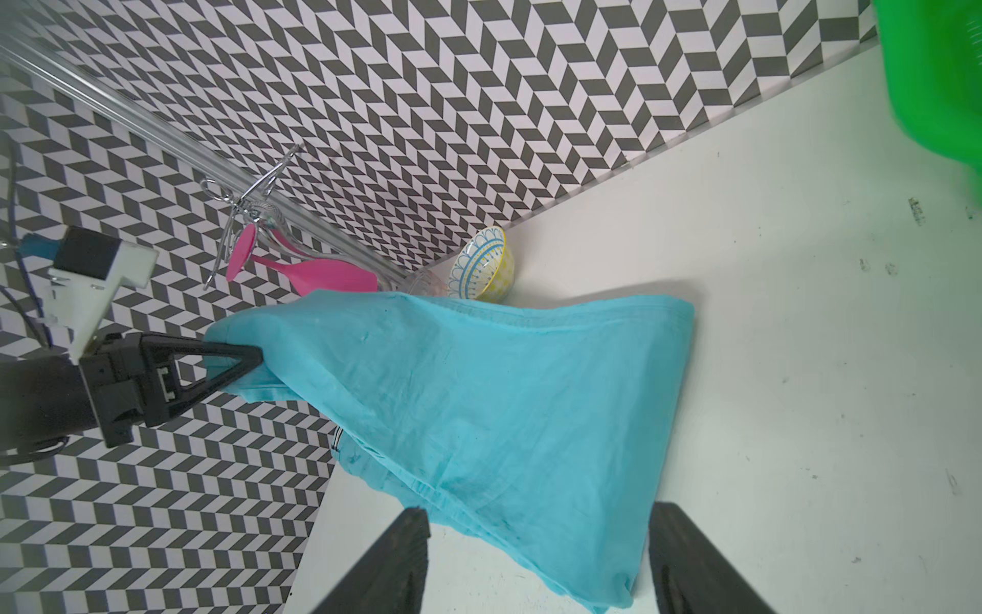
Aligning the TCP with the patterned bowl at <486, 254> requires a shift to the left.
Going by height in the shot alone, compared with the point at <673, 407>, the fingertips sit lower.
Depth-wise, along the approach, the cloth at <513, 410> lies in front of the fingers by 203mm.
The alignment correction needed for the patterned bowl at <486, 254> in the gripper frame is 39mm to the left and 61mm down.
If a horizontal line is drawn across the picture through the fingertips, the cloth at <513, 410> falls above it.
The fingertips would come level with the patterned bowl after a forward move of 428mm.
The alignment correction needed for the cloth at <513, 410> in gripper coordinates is 1mm to the left and 141mm down.
